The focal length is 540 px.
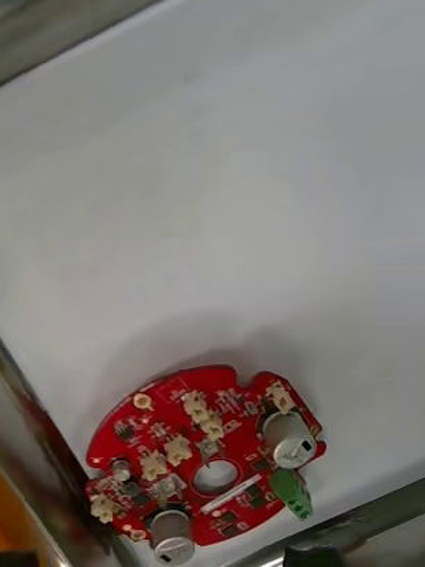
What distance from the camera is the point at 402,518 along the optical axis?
22.6cm

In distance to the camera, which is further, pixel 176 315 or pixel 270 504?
pixel 270 504

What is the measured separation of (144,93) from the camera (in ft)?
0.579

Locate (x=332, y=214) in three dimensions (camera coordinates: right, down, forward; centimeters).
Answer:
(4.2, -2.4, 19.7)

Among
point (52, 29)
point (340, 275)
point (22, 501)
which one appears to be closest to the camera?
point (52, 29)

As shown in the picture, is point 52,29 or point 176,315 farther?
point 176,315

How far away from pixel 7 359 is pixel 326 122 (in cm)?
14.0

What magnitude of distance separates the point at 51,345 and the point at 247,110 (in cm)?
10.7

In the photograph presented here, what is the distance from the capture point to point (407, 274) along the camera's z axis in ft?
0.680

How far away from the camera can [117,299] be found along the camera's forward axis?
0.193 meters

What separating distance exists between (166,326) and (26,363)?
54mm

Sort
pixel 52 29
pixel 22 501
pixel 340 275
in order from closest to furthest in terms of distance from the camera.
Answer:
1. pixel 52 29
2. pixel 22 501
3. pixel 340 275

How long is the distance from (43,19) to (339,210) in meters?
0.114

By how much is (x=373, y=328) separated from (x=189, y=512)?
0.104 meters

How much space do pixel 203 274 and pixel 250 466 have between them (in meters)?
0.080

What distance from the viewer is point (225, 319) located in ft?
0.660

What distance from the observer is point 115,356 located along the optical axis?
0.198m

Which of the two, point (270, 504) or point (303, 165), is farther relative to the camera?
point (270, 504)

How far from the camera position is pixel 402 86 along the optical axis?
189mm

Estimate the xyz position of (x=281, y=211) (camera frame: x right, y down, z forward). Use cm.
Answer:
(2.4, -2.5, 19.4)

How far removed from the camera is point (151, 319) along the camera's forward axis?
197mm

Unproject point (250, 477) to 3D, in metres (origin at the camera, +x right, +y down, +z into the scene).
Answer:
(0.015, 0.078, 0.215)

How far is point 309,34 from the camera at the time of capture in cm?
18.0
